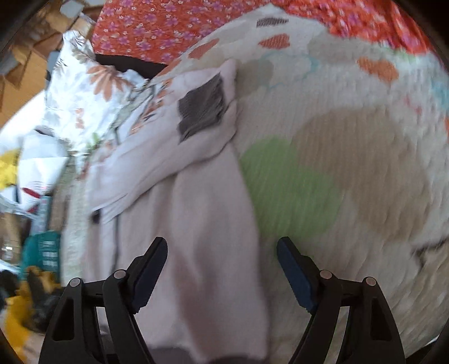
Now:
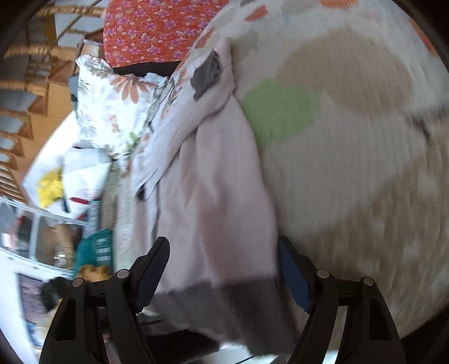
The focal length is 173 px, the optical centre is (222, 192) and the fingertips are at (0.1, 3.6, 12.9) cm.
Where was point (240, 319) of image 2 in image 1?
out of view
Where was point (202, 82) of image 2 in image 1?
[194, 114]
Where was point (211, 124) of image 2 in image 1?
[196, 173]
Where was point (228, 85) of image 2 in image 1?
[228, 130]
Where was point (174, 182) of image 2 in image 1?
[140, 228]
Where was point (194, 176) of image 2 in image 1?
[168, 236]
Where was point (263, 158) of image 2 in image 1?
[263, 250]
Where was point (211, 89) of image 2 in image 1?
[207, 131]
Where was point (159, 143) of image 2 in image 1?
[125, 166]
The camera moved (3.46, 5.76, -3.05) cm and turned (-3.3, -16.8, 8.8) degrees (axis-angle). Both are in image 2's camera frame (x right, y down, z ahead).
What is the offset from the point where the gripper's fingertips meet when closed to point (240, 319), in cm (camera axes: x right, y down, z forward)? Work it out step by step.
Same point in image 1: out of view, so can't triangulate
Depth ≈ 10.8 cm
Right of the camera ≈ 1.5 cm
Down from the camera ≈ 10.0 cm
Offset = (right, down, depth) − fingertips = (1.5, 10.0, 10.8) − (0.1, 3.6, 12.9) = (1.4, 6.4, -2.1) cm
Is that point where the fingertips would close? no
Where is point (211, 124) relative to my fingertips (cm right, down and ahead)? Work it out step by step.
Same point in image 1: (196, 173)
Lens distortion: too large to triangulate
Depth ≈ 19.7 cm
Right of the camera ≈ -1.3 cm
Down from the camera ≈ -8.3 cm
Offset = (right, down, depth) − fingertips = (-1.3, -8.3, 19.7) − (0.1, 3.6, 12.9) = (-1.4, -11.9, 6.8) cm
Is that point where the fingertips would close? no
